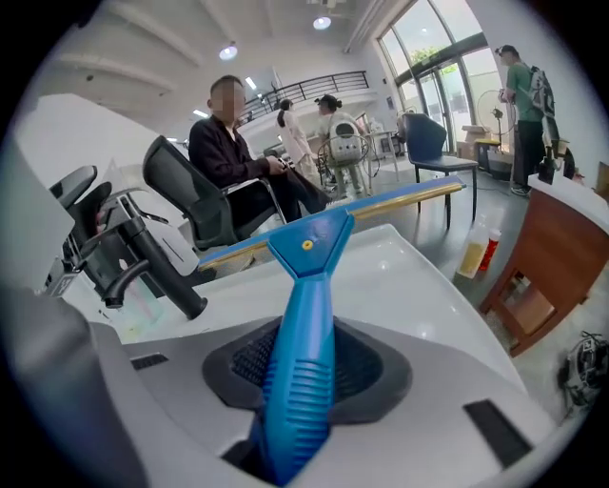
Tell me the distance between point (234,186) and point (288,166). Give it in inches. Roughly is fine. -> 17in
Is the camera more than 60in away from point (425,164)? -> no
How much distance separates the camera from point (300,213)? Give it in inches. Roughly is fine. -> 47in
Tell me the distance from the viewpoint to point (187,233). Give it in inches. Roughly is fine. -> 81in
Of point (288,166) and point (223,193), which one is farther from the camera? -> point (288,166)
